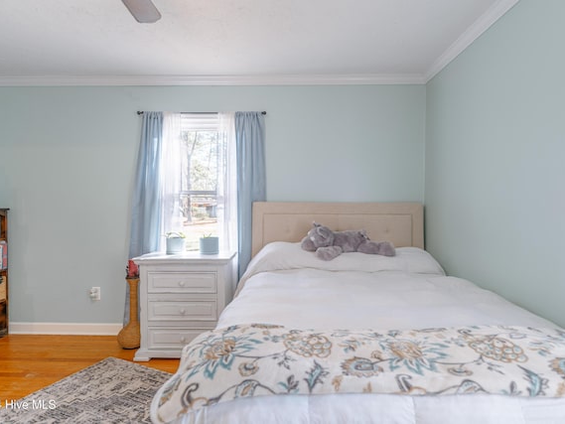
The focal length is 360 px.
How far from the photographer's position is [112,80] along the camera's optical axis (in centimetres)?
336

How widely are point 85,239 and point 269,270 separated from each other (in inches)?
75.7

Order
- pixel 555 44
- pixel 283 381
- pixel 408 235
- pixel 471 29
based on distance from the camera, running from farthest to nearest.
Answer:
pixel 408 235 > pixel 471 29 > pixel 555 44 > pixel 283 381

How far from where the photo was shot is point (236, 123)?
3342mm

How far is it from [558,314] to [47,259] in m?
3.95

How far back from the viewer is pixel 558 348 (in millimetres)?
1073

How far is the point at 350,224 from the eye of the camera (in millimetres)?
3243

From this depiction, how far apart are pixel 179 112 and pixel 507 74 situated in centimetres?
264

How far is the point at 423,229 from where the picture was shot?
326cm

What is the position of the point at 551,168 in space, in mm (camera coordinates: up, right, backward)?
(206, 1268, -1685)

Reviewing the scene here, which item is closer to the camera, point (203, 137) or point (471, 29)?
point (471, 29)

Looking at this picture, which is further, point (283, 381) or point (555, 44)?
point (555, 44)

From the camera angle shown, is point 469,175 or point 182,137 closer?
point 469,175

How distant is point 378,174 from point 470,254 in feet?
3.75

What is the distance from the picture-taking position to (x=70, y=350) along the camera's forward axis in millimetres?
3018

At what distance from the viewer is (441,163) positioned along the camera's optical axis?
2.94 metres

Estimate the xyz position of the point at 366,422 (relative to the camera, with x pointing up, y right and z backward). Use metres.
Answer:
(-0.55, 0.22, -0.93)

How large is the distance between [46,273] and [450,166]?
3748 millimetres

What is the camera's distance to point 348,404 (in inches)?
37.5

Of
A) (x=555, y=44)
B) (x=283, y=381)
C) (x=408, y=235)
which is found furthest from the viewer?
(x=408, y=235)

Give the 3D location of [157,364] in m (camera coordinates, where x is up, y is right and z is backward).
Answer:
(-1.18, -0.96, -2.76)

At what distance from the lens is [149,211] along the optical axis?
3.31m

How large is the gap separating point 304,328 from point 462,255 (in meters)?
1.70
